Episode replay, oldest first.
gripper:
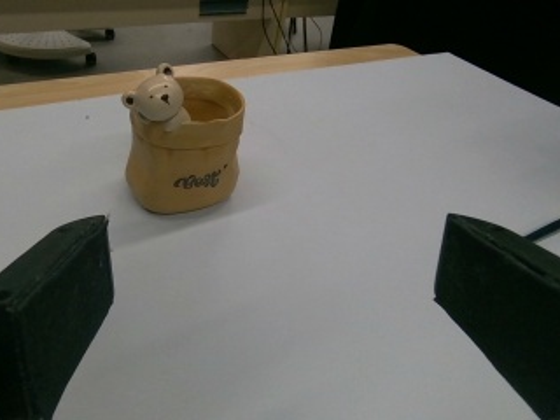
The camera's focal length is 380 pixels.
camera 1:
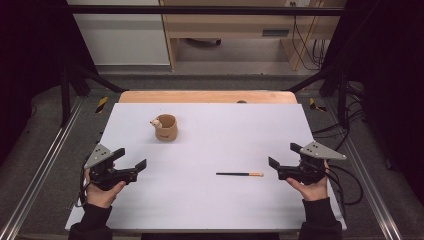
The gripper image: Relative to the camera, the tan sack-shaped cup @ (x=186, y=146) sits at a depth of 24.2cm.
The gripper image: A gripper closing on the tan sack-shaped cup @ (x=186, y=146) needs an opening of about 7.2cm.
